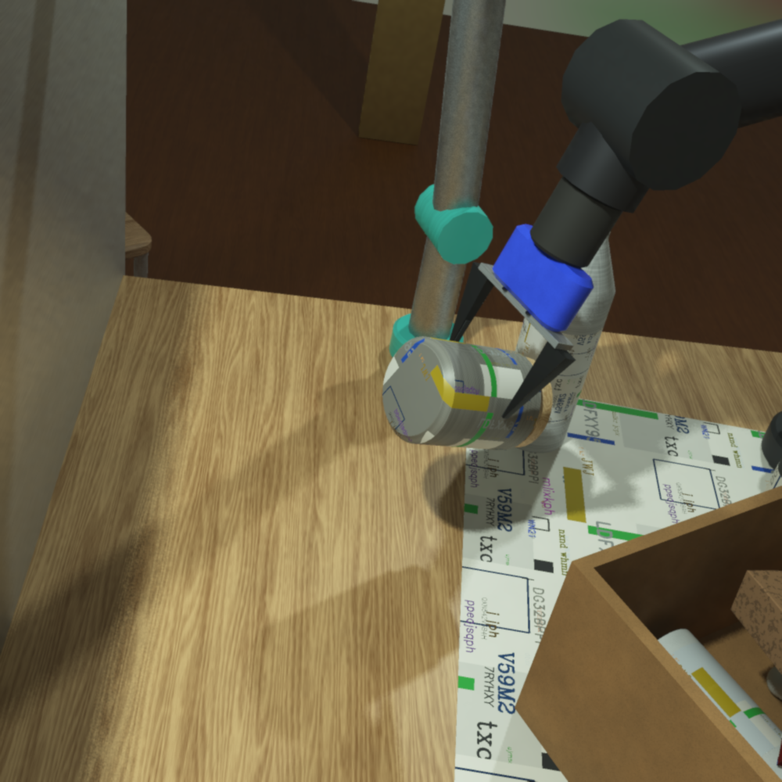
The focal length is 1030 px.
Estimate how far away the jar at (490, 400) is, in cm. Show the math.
True size: about 14.3 cm
Opposite edges: (383, 385), (551, 409)
Apparent size = sqrt((551 - 383)^2 + (409 - 385)^2) = 170 px
Distance from the camera = focal length * true size / apparent size = 1030 * 14.3 / 170 = 86.6 cm
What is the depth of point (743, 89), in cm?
72.4
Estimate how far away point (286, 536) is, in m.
0.921
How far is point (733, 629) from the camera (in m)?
0.916
